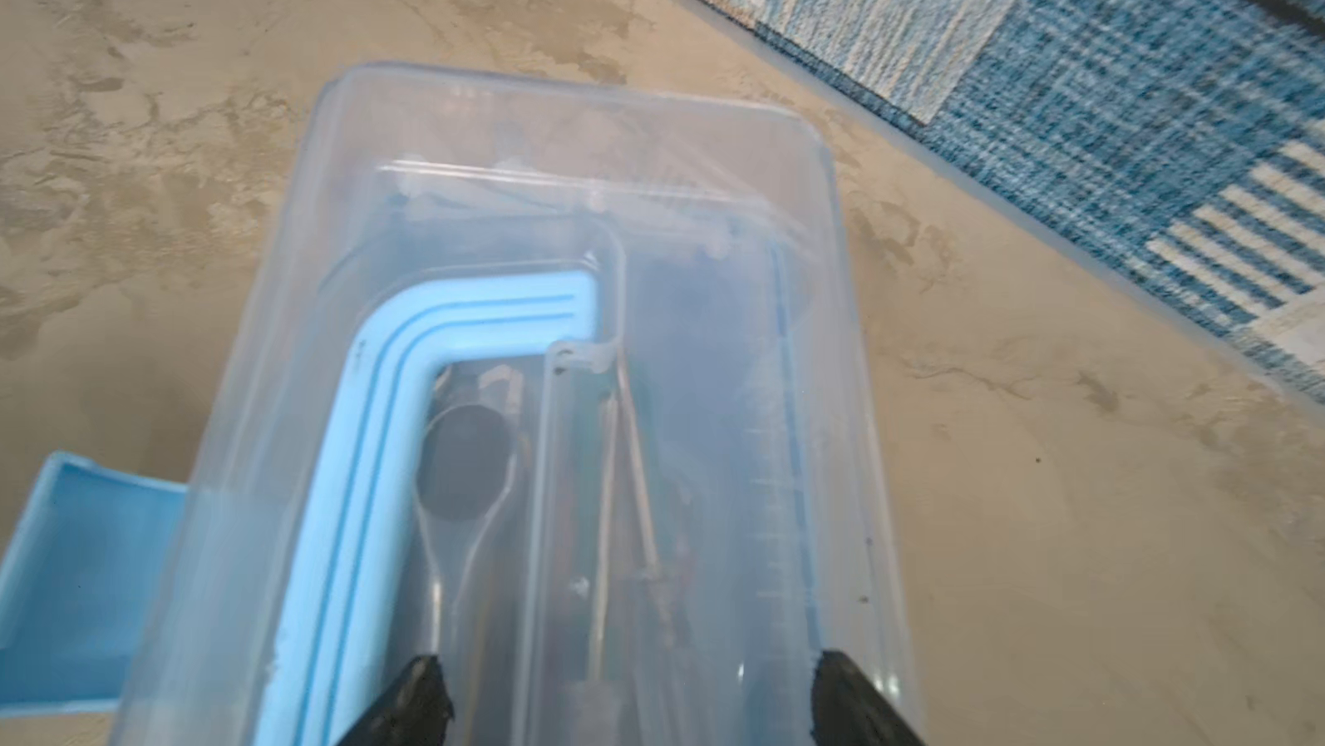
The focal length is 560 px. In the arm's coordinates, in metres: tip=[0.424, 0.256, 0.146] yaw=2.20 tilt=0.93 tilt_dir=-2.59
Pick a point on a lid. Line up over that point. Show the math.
Lid: pixel (534, 316)
Where the gripper would land: (586, 683)
Gap right in the picture ≈ -0.019 m
Gap up in the picture ≈ 0.069 m
Picture right, in the arm's axes = (cos(yaw), sin(yaw)) = (cos(2.20), sin(2.20)) = (-0.589, 0.808)
Picture up, in the arm's axes = (-sin(yaw), cos(yaw)) = (-0.808, -0.589)
Move = gap right × picture right + gap up × picture up = -0.019 × (-0.589, 0.808) + 0.069 × (-0.808, -0.589) = (-0.045, -0.056) m
New position = tip + move = (0.424, 0.256) + (-0.045, -0.056) = (0.379, 0.200) m
Distance to move = √((-0.045)² + (-0.056)²) = 0.072 m
Lined up already (within 0.02 m)? 0.072 ≥ 0.02, so no
